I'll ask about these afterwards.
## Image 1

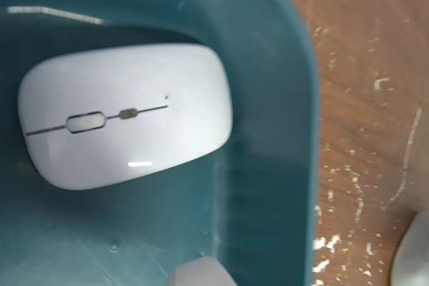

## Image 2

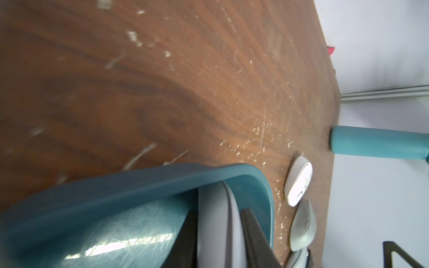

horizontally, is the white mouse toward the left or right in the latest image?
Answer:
right
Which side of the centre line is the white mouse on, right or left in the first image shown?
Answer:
left
